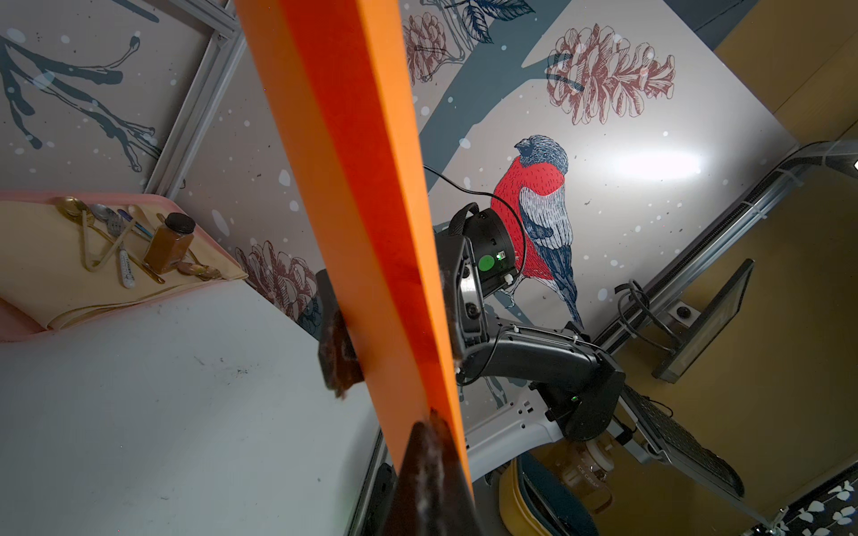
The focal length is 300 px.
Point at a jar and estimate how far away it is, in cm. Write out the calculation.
Position in the image: (174, 235)
Endpoints: (156, 272), (184, 214)
Size in pixels = sqrt((184 - 156)**2 + (272 - 214)**2) = 64 px
Real size ~ 11.5 cm
Depth = focal length * real size / size in pixels = 300 * 11.5 / 64 = 53.9 cm
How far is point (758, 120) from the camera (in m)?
0.571
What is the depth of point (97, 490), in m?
0.326
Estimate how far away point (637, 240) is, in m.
0.652
